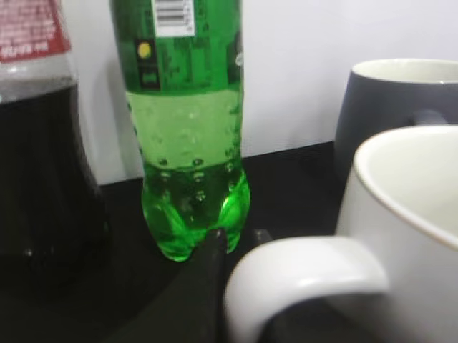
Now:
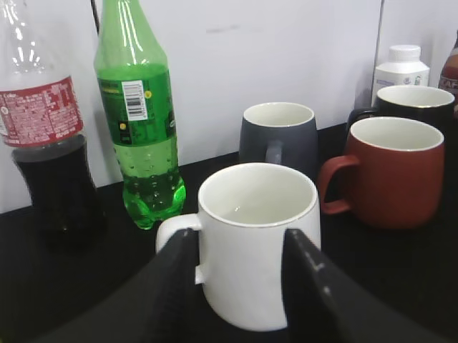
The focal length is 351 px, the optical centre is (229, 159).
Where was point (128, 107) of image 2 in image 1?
[157, 5]
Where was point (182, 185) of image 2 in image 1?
[243, 185]
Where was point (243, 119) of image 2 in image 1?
[352, 77]
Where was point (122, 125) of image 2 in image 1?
[142, 48]
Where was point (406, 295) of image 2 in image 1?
out of view
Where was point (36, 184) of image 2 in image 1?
out of view
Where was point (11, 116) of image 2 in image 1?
out of view
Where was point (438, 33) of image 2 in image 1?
out of view
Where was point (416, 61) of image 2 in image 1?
out of view
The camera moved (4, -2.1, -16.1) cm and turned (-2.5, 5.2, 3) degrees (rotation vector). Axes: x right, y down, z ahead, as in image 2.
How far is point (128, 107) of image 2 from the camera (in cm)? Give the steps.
Same point in image 1: (157, 5)
Lens distortion: small
With the camera's turn undone = (157, 5) rotated by (2.5, -5.2, -3) degrees = (112, -13)
Parallax in y = -13 − 107 = -120 px
Pixels from centre = -13 − 159 = -172 px
Depth = (focal length × move down − pixels from centre × move ahead) / parallax = (351 × (-2.1) − (-172) × (-16.1)) / (-120) = (-737.1 − 2769.2) / (-120) = -3506.3 / (-120) = 29.2 cm
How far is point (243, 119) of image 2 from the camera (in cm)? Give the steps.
Same point in image 1: (352, 77)
Lens distortion: small
With the camera's turn undone = (352, 77) rotated by (2.5, -5.2, -3) degrees = (314, 58)
Parallax in x = 314 − 243 = 71 px
Pixels from centre = 314 − 229 = 85 px
Depth = (focal length × move right − pixels from centre × move ahead) / parallax = (351 × 4 − 85 × (-16.1)) / 71 = (1404 − (-1368.5)) / 71 = 2772.5 / 71 = 39.0 cm
